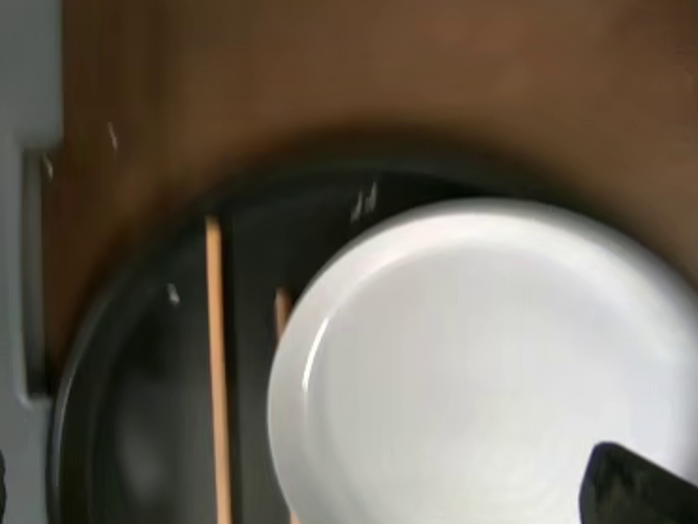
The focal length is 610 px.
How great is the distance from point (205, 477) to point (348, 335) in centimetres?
11.6

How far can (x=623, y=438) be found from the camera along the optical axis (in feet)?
0.85

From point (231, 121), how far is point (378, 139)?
8.0 cm

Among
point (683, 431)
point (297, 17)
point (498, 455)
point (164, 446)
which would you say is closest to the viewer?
point (683, 431)

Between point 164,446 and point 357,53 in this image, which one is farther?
point 164,446

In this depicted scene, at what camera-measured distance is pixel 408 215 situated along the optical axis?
271 millimetres

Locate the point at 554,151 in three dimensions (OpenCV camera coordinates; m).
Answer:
(0.086, -0.047, 0.267)

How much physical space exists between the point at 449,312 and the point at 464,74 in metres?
0.11

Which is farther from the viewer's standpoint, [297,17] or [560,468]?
[297,17]

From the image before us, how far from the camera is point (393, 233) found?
0.27m

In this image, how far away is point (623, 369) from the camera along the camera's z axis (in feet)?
0.85

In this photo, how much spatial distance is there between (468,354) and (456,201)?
6.7 centimetres

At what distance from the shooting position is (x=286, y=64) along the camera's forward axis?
0.994 feet

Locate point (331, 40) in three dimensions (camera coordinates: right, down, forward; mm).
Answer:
(-9, -108, 295)

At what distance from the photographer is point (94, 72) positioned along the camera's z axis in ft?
1.11

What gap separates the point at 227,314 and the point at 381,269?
0.09 meters

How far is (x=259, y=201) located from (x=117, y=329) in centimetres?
11.4

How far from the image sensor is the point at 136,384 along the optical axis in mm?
335

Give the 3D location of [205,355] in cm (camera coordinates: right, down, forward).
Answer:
(-7.7, 5.0, 32.0)

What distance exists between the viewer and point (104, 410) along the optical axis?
1.123 feet

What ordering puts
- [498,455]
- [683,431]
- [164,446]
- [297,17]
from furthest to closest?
[164,446] → [297,17] → [498,455] → [683,431]

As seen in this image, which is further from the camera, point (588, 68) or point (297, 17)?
point (297, 17)

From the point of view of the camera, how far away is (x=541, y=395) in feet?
0.88
